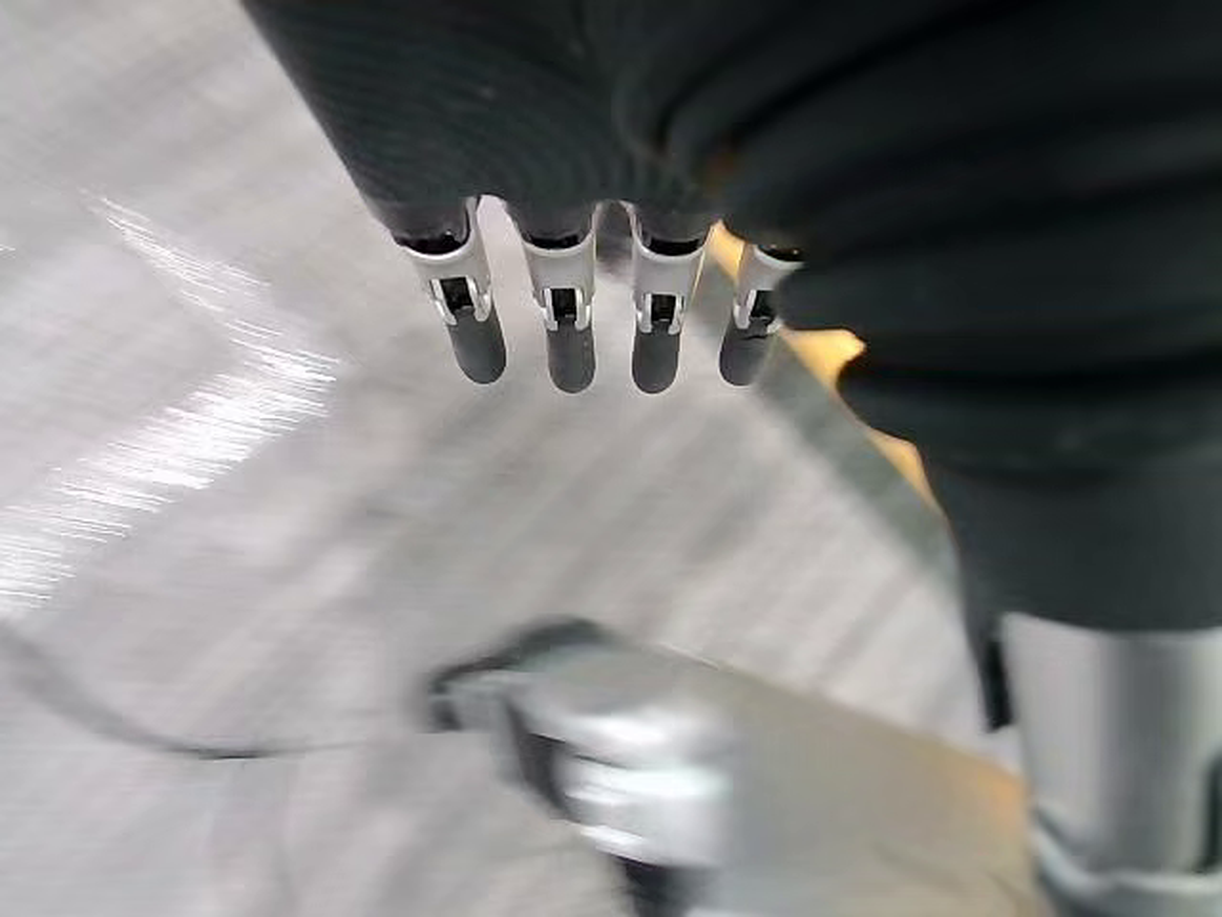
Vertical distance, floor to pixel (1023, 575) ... 0.509 meters
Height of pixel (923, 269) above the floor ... 0.521 meters
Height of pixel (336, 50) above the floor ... 0.510 meters
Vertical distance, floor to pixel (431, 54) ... 0.511 meters
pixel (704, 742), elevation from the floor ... 0.336 meters
